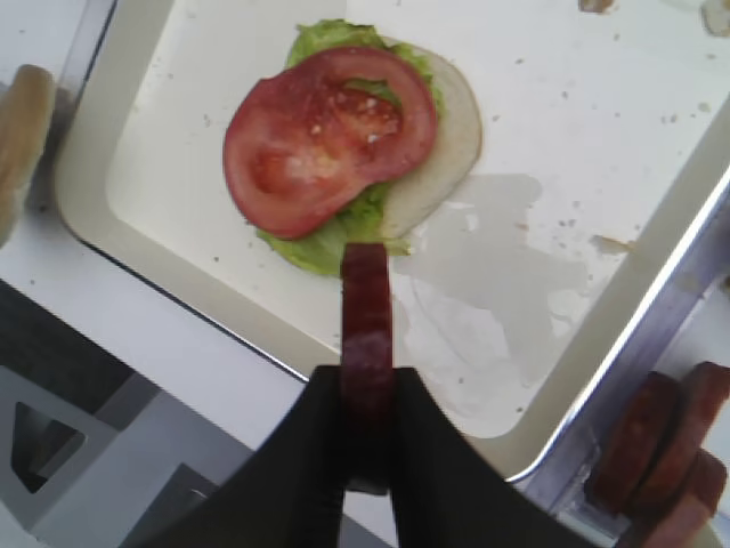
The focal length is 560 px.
Q: Tell me how far into the scene pixel (601, 507) sits, measured from the camera.
A: around 20.4 cm
Q: Camera distance of pixel (50, 435)?
A: around 44.3 cm
Q: How far away does pixel (81, 454) sit from the point where this was shot?
A: around 47.2 cm
Q: Between pixel (217, 105) and pixel (630, 38), what's the distance?
A: around 18.1 cm
Q: Report the depth value at pixel (694, 394).
A: around 19.2 cm
Q: Work out how far pixel (630, 38) is from the camera's viewpoint.
A: around 22.3 cm
